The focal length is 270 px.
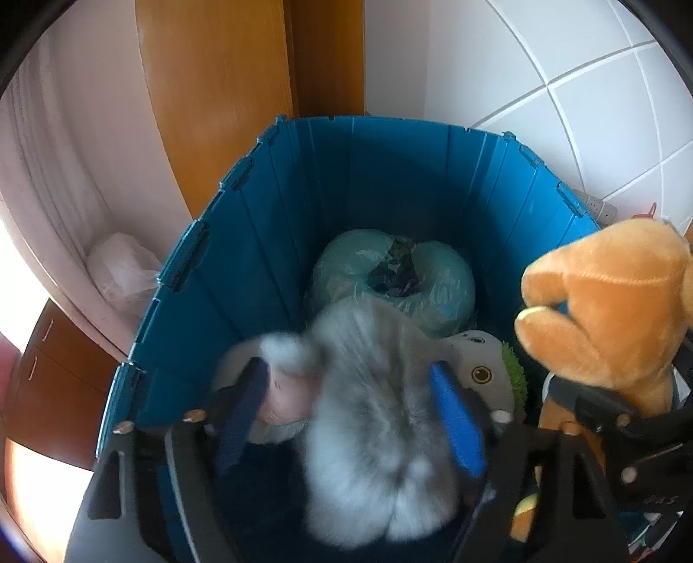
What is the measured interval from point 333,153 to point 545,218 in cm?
35.5

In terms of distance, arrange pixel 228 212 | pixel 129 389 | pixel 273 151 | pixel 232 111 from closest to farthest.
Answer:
pixel 129 389, pixel 228 212, pixel 273 151, pixel 232 111

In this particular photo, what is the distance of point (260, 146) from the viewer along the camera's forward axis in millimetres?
279

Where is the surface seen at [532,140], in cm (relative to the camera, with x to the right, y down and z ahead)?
(46.0, -37.4, 45.9)

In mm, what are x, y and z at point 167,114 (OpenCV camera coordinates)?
(-353, -352, 352)

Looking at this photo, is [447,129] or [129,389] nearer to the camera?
[129,389]

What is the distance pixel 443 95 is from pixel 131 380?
66.1cm

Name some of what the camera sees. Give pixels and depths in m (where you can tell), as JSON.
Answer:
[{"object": "round yellow eye", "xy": [481, 375], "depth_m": 0.215}, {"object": "tall blue ribbed plastic container", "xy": [269, 243], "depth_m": 0.306}, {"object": "blurred fluffy grey-and-white plush toy", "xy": [368, 416]}, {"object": "orange-brown plush bear", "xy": [607, 312]}]

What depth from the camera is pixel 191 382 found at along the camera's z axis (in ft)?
0.511

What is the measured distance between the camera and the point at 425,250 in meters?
0.470

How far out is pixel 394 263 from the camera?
459 millimetres

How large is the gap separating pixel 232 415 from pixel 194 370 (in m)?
0.113

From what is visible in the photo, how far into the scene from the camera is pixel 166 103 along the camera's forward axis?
33.0 cm

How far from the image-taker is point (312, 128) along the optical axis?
15.35 inches

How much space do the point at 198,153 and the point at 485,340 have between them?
58.9 cm

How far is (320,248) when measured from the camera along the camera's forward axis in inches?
21.76

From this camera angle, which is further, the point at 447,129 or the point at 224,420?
the point at 447,129

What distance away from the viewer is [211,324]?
0.617ft
